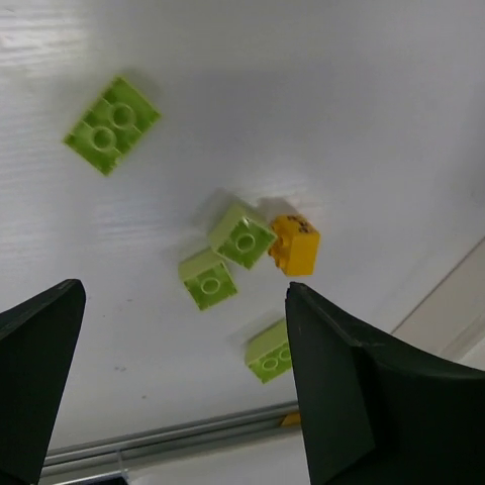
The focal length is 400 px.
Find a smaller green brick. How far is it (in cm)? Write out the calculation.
Position in the image: (204, 273)
Endpoints: (195, 256), (218, 302)
Span in the image = sqrt((218 - 195)**2 + (302 - 256)**2) = 51 px
True span ~ 3.6 cm
Depth = focal length * true span / span in the image = 400 * 3.6 / 51 = 28.2 cm
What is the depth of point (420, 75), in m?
0.25
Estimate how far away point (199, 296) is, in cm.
27.4
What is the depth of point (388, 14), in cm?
22.7
